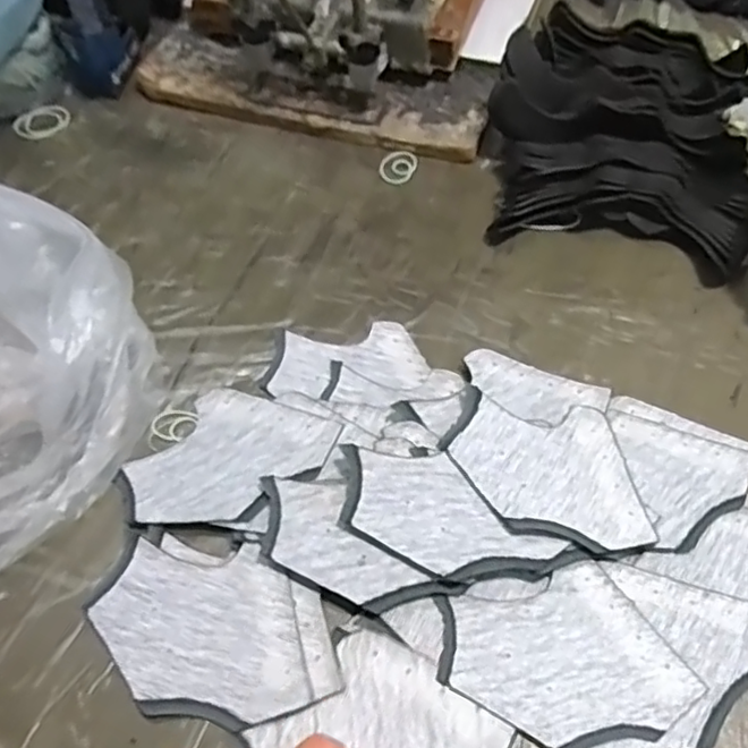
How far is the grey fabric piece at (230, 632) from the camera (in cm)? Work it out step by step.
Edges: (93, 628), (328, 628)
True span ~ 13.4 cm
Span in the image = 328 - 93 = 235 px
Focal length ~ 720 px
Distance from the camera = focal length * true span / span in the image = 720 * 13.4 / 235 = 41.1 cm
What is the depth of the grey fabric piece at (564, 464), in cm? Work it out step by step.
Edges: (448, 452), (643, 508)
True span ~ 13.0 cm
Span in the image = sqrt((643 - 448)**2 + (508 - 452)**2) = 203 px
Distance from the camera = focal length * true span / span in the image = 720 * 13.0 / 203 = 46.1 cm
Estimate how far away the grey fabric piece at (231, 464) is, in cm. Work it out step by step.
Edges: (134, 519), (303, 410)
True span ~ 13.1 cm
Span in the image = sqrt((303 - 134)**2 + (519 - 410)**2) = 201 px
Distance from the camera = focal length * true span / span in the image = 720 * 13.1 / 201 = 46.9 cm
